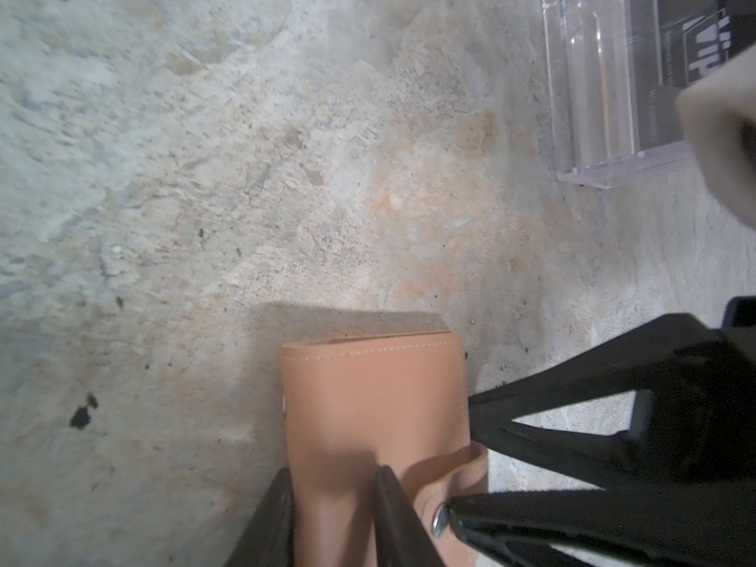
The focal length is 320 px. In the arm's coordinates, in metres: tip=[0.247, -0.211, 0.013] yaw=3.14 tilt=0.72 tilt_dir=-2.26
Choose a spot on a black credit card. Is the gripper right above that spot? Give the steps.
Black credit card: pixel (699, 64)
Where the gripper would land: (331, 482)
Gap right in the image ≈ 0.193 m
Gap up in the image ≈ 0.166 m
Image right, in the arm's axes = (cos(yaw), sin(yaw)) = (cos(3.14), sin(3.14)) = (-1.000, 0.002)
Image up, in the arm's axes = (-sin(yaw), cos(yaw)) = (-0.002, -1.000)
Move = gap right × image right + gap up × image up = 0.193 × (-1.000, 0.002) + 0.166 × (-0.002, -1.000) = (-0.193, -0.166) m
Goal = tip + move = (0.247, -0.211) + (-0.193, -0.166) = (0.054, -0.377) m
Distance to move = √((-0.193)² + (-0.166)²) = 0.255 m
Lined up (within 0.02 m)? 0.255 ≥ 0.02, so no
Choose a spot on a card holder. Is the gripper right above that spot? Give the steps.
Card holder: pixel (366, 392)
Where the gripper would land: (331, 482)
Gap right in the image ≈ 0.009 m
Gap up in the image ≈ 0.024 m
Image right, in the arm's axes = (cos(yaw), sin(yaw)) = (cos(3.14), sin(3.14)) = (-1.000, 0.002)
Image up, in the arm's axes = (-sin(yaw), cos(yaw)) = (-0.002, -1.000)
Move = gap right × image right + gap up × image up = 0.009 × (-1.000, 0.002) + 0.024 × (-0.002, -1.000) = (-0.009, -0.024) m
Goal = tip + move = (0.247, -0.211) + (-0.009, -0.024) = (0.238, -0.235) m
Distance to move = √((-0.009)² + (-0.024)²) = 0.026 m
Lined up (within 0.02 m)? 0.026 ≥ 0.02, so no
